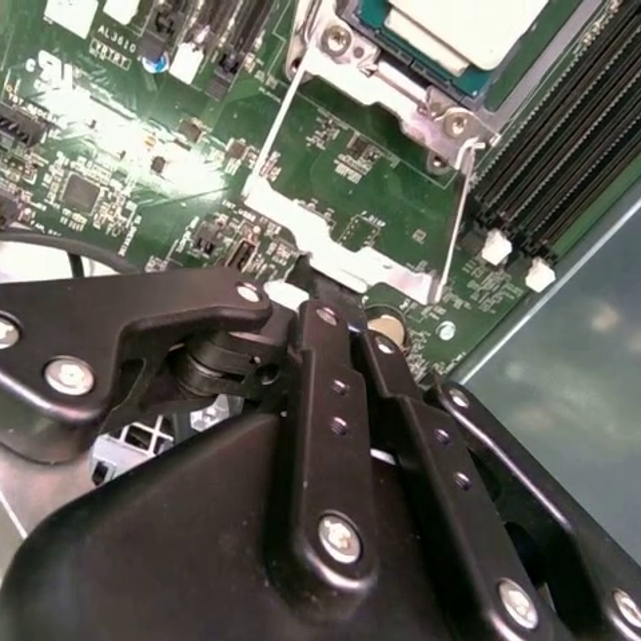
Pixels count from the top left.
**open gripper how much for the chip @ (82, 194) in cm? Round it. Write numbers in words.**
one centimetre

**Could you estimate how far the chip @ (82, 194) is from the camera in cm? Round it. Write numbers in words.**
nineteen centimetres

